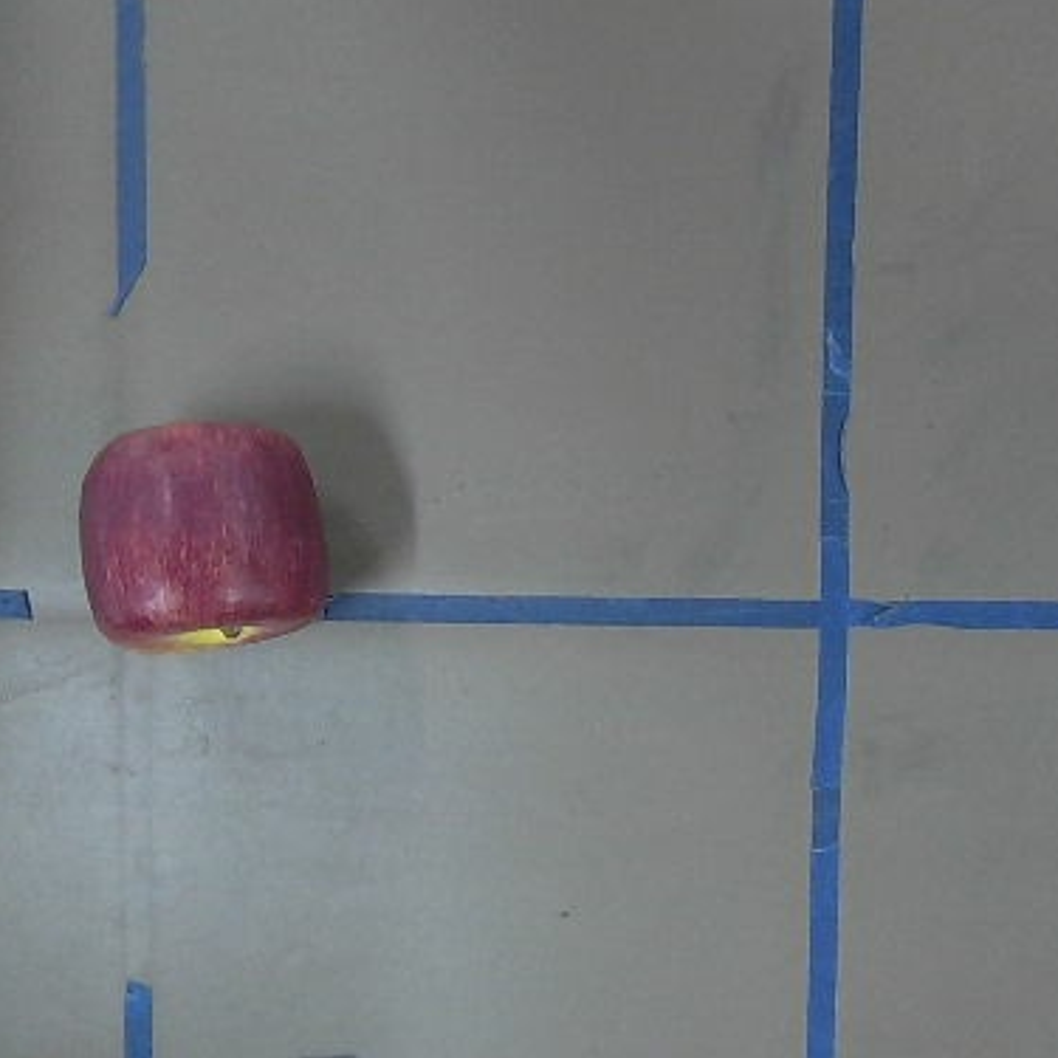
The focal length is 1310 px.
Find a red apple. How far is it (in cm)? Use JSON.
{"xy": [201, 517], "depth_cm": 40.3}
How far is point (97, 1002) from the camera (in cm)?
47.2
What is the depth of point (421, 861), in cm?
46.8
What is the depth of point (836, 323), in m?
0.45
